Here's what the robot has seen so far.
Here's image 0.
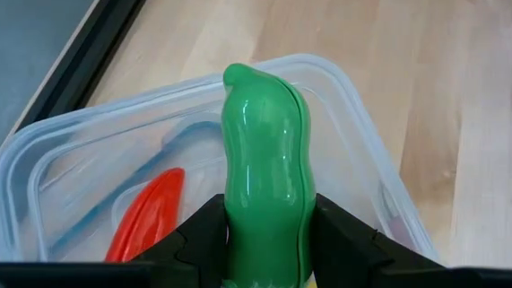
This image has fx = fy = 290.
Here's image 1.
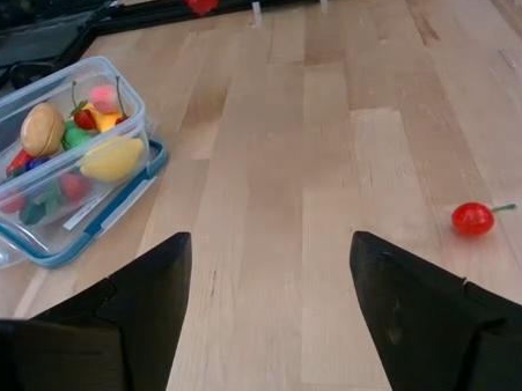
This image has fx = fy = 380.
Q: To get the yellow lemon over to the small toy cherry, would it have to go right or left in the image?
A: Right
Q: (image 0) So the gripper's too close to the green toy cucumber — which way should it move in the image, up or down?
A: Down
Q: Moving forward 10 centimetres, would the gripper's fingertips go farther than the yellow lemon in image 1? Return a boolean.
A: False
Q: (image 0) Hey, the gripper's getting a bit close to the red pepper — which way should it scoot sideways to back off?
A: Right
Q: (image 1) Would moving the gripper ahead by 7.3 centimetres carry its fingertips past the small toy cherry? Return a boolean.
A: False
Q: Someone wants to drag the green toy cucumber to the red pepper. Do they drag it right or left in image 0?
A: Left
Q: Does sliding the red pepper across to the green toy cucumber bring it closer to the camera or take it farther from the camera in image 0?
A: Closer
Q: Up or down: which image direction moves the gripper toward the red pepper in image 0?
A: Down
